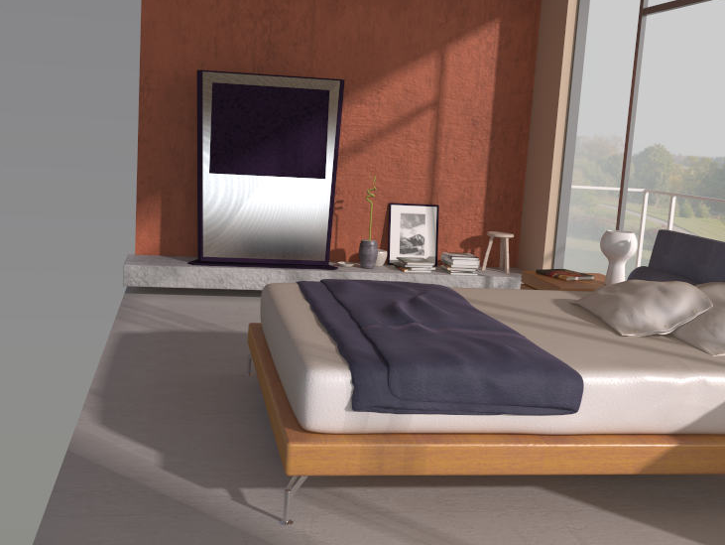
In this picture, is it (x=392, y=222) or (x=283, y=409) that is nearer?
(x=283, y=409)

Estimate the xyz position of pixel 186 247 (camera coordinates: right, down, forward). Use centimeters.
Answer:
(-154, -22, 764)

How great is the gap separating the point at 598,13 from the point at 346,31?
18.0m

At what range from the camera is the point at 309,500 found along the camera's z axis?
3403mm

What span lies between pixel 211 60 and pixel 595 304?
14.1ft

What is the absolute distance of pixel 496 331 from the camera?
3.90 meters

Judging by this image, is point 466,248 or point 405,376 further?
point 466,248

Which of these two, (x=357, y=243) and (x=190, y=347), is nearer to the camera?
(x=190, y=347)

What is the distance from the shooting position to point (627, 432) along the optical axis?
3.48m

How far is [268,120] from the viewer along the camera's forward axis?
23.6 feet

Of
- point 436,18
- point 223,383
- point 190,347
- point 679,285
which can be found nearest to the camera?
point 679,285

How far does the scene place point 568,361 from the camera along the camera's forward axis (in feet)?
11.6

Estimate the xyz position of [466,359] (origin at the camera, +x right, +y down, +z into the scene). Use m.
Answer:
(0.39, 0.33, 3.32)

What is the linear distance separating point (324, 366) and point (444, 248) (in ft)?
16.3

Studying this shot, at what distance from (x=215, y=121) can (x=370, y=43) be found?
62.2 inches

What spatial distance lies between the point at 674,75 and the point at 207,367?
814 inches

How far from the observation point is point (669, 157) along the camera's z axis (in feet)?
76.2

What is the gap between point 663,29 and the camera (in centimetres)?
2298

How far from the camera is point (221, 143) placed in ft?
23.4

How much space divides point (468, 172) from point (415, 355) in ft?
16.1

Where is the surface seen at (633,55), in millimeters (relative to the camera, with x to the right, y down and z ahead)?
(7080, -5692, 23375)

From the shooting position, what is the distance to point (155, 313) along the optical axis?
6.54 m

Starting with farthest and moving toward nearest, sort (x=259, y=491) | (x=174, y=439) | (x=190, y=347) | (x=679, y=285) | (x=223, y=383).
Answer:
(x=190, y=347)
(x=223, y=383)
(x=679, y=285)
(x=174, y=439)
(x=259, y=491)
